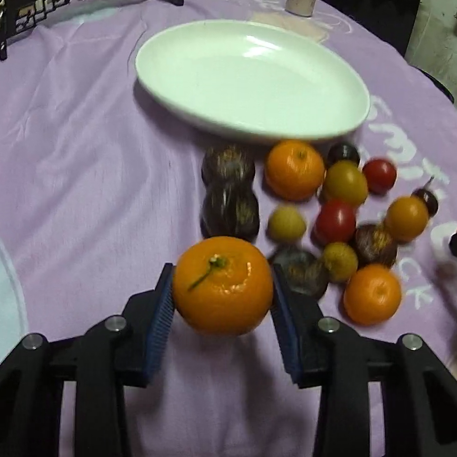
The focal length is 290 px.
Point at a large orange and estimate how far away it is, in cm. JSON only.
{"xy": [222, 283], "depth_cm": 9.6}
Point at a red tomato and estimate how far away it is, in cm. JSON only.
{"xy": [379, 171], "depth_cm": 21.2}
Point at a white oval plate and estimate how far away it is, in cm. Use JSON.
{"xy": [248, 81], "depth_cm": 30.1}
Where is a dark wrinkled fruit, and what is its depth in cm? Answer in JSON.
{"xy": [230, 205], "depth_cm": 16.9}
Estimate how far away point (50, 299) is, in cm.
14.3
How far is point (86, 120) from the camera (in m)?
0.242
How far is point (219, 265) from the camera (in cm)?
9.9
